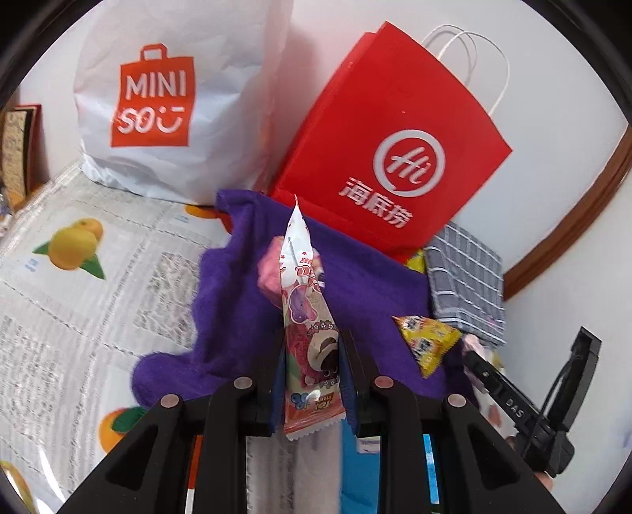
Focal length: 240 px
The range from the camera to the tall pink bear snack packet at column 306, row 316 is 10.7 centimeters.
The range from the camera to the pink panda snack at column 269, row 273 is 20.0 centimeters.
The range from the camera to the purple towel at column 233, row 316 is 18.4 centimeters.
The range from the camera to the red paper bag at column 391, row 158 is 23.0 centimeters.
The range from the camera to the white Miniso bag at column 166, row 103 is 14.3 centimeters.
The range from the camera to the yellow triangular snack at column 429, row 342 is 25.7 centimeters.
